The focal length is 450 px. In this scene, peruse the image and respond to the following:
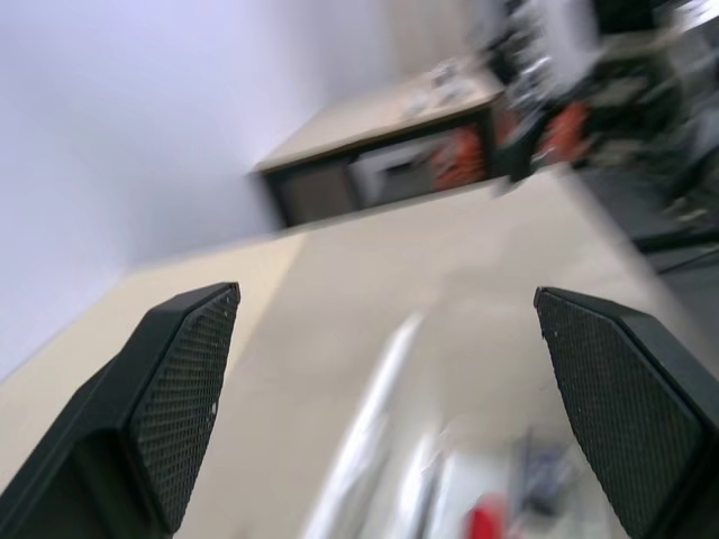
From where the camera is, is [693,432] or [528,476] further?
[528,476]

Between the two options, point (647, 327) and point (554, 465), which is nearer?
point (647, 327)

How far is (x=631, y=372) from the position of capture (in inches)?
2.67

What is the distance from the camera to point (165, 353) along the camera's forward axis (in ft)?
0.217

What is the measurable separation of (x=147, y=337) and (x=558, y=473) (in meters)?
0.240

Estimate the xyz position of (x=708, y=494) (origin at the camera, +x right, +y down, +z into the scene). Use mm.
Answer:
(46, 29, 57)

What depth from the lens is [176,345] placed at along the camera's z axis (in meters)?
0.069

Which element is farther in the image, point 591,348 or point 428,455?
point 428,455

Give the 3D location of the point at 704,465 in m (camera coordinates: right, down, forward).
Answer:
(0.045, 0.025, 0.057)

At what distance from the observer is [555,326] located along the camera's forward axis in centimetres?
9.5

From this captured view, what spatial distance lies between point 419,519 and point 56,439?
8.74 inches

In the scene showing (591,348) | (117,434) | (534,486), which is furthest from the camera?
(534,486)

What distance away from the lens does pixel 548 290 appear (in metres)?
0.102

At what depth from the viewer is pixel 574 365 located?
0.086 meters

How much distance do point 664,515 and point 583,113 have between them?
0.253 m

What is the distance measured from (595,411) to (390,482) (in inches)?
8.23

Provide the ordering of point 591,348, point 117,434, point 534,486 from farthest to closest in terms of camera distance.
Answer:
point 534,486
point 591,348
point 117,434

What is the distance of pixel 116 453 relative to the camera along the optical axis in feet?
0.190

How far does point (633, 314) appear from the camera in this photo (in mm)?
75

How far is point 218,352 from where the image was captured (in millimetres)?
88

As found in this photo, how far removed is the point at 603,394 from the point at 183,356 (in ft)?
0.232

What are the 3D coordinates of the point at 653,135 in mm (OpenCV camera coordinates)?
(162, -75, 240)
